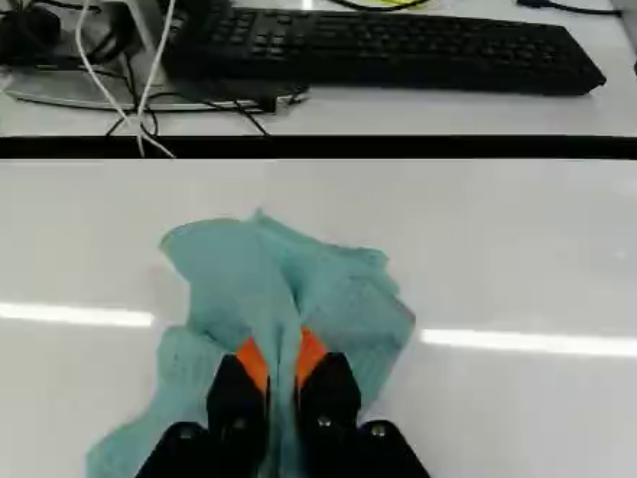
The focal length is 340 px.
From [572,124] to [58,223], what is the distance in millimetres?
496

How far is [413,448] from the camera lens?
206 millimetres

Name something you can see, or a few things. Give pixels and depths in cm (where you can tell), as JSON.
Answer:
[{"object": "towel", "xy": [288, 279]}, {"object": "keyboard", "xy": [382, 54], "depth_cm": 38.2}]

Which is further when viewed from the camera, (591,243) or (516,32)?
(516,32)

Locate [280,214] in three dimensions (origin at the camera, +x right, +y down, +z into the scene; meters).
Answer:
(-0.033, -0.020, 0.303)

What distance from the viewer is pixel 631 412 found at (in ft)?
0.749

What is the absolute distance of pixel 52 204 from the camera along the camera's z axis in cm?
29.7

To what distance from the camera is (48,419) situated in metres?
0.196

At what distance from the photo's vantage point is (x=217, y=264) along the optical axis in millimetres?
174

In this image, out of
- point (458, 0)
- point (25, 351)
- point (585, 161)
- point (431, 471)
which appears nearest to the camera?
point (431, 471)

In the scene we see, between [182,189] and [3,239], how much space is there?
0.162m

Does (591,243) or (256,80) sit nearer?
(591,243)

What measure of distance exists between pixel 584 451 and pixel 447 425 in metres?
0.083

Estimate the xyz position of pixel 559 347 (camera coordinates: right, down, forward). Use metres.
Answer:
(0.167, 0.077, 0.251)

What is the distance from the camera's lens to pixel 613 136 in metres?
0.376

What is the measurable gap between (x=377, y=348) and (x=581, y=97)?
0.384 m

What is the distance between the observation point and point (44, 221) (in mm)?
287

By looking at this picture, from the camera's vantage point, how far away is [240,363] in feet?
0.402
